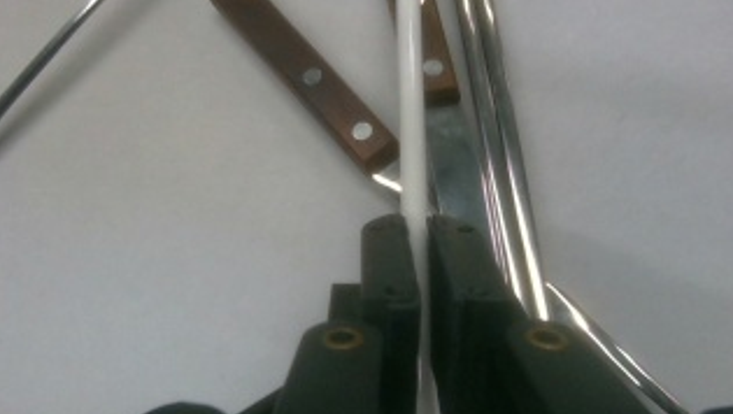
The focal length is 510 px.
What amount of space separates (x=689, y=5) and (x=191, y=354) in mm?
177

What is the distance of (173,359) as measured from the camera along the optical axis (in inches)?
5.49

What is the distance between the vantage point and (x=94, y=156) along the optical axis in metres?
0.174

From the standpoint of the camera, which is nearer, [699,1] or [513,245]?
[513,245]

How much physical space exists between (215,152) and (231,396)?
0.076 metres

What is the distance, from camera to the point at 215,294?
0.145 meters

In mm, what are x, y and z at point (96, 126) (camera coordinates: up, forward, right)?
(28, 179, -95)

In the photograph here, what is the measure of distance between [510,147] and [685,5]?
0.072 m

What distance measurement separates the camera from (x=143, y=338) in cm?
14.4

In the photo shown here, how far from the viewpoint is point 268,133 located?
0.535 feet

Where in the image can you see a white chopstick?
(410, 82)

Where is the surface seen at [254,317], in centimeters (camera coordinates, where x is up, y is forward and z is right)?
(-3.1, 14.0, -3.1)

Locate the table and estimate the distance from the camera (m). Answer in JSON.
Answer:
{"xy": [696, 117], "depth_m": 0.137}

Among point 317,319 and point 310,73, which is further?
point 310,73

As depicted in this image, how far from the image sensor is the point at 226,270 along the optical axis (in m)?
0.147

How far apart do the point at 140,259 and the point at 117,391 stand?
0.039m

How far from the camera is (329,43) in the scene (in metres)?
0.173

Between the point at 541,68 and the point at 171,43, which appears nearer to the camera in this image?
the point at 541,68

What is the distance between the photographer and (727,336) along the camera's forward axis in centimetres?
11.4
